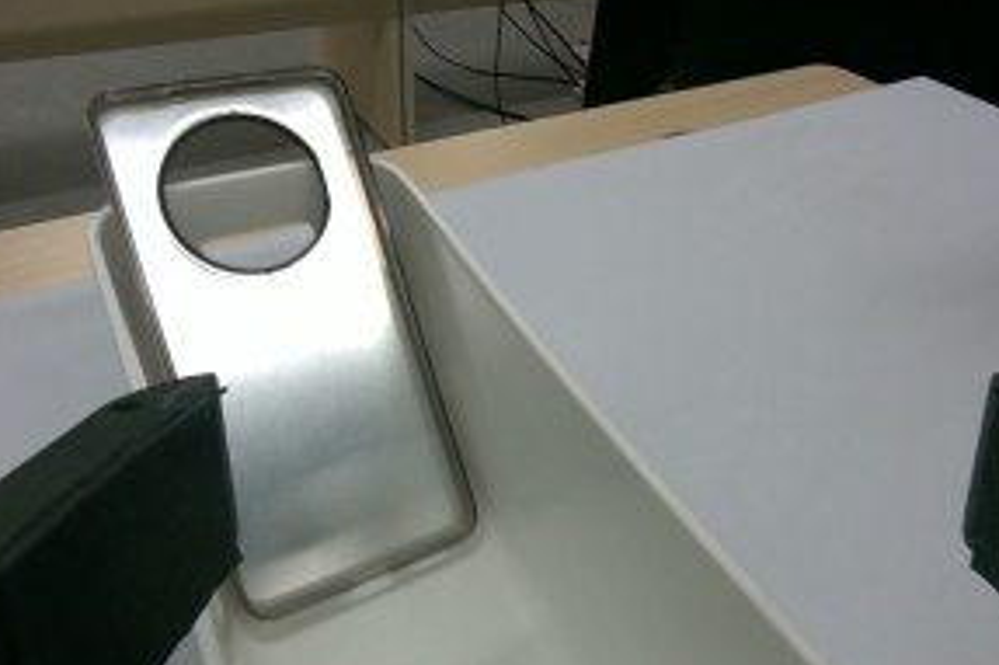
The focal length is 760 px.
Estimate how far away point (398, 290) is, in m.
0.254
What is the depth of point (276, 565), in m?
0.229
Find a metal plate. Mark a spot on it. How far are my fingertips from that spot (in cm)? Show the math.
Where the fingertips would meet: pixel (603, 395), depth ≈ 11.4 cm
Metal plate: pixel (301, 325), depth ≈ 24.2 cm
Ahead = object depth − fingertip depth = 24.2 − 11.4 = 12.8 cm
Right of the fingertips ≈ -8.6 cm
Down from the fingertips ≈ -1.4 cm
Straight-line distance = √(ahead² + right² + down²) = √(12.8² + (-8.6)² + (-1.4)²) = 15.5 cm
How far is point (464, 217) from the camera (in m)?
0.418
